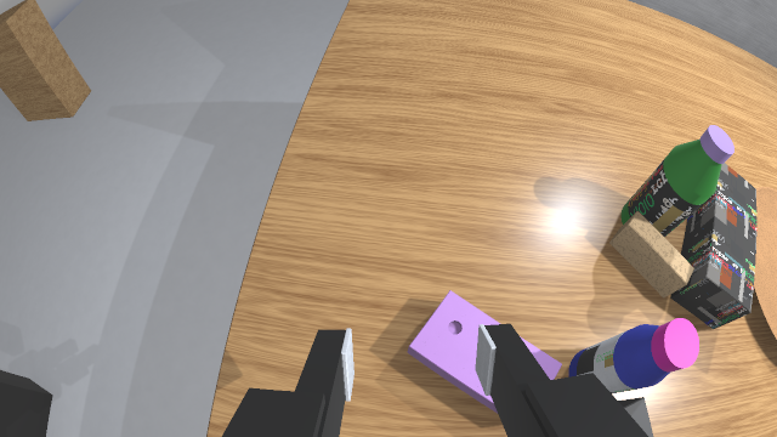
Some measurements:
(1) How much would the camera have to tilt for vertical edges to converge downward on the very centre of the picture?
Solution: 29°
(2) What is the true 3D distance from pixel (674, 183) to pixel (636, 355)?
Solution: 15.8 cm
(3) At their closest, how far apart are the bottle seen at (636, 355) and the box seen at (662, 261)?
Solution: 9.1 cm
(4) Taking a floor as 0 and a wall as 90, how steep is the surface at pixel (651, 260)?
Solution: 90°
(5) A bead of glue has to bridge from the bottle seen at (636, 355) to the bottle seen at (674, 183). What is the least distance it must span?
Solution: 12.2 cm
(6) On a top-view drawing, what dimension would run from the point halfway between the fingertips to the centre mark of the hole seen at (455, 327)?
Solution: 5.0 cm
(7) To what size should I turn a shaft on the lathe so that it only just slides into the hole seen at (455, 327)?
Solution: 1.0 cm
